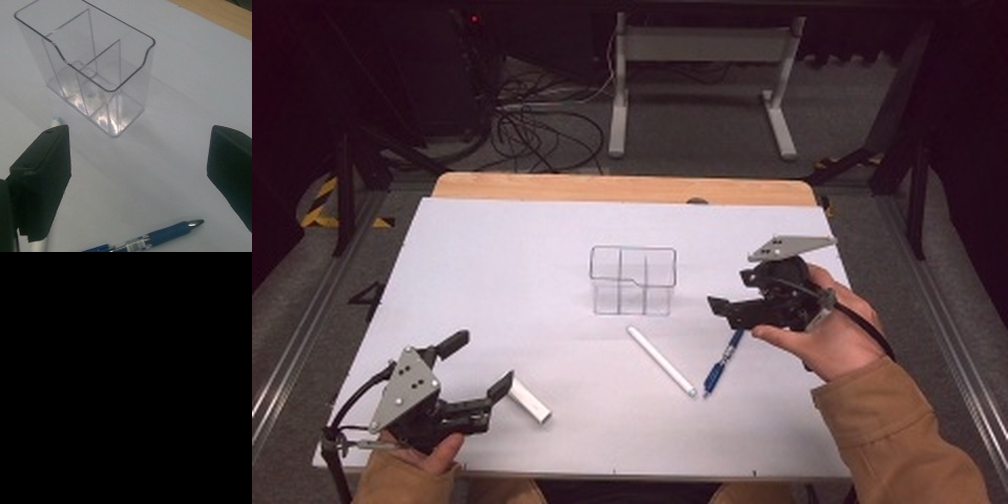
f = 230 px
Question: Can you tell if pixel (206, 236) is more than 0.3 m away from the camera? Yes or no?
Answer: no

Question: What depth would a depth sensor at the camera report for the organiser seen at (88, 63) in m? Round it. Leave out the unit.
Answer: 0.27

Question: what is distance of the blue pen seen at (144, 242) to the camera
Use m. Round it. Leave out the unit.
Answer: 0.20

